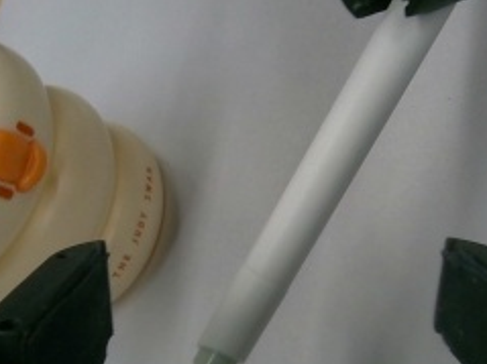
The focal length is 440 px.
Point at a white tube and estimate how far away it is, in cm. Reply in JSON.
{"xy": [404, 37], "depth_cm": 9.3}
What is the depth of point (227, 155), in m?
0.209
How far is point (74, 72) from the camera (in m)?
0.303
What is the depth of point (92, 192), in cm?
17.4
